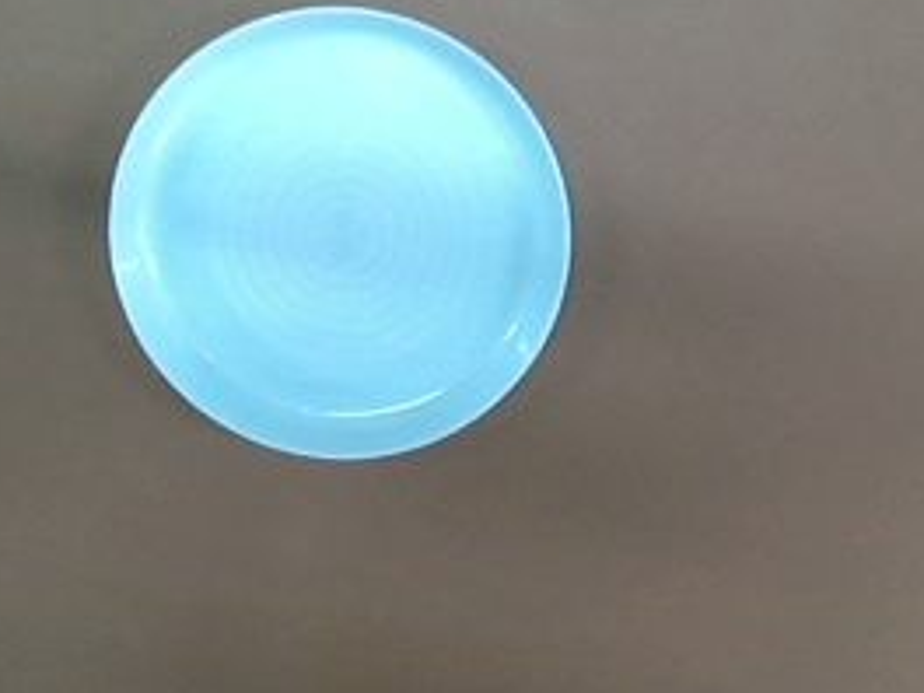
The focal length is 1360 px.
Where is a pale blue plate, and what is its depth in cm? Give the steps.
Position in the image: (337, 197)
Edge pixels: (110, 232), (568, 232)
Apparent size = 568 - 110 = 458 px
Physical size ≈ 18.6 cm
Distance from the camera = focal length × physical size / apparent size = 1360 × 18.6 / 458 = 55.2 cm
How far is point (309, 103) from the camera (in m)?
0.55
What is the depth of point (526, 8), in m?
0.55
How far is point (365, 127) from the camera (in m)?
0.55
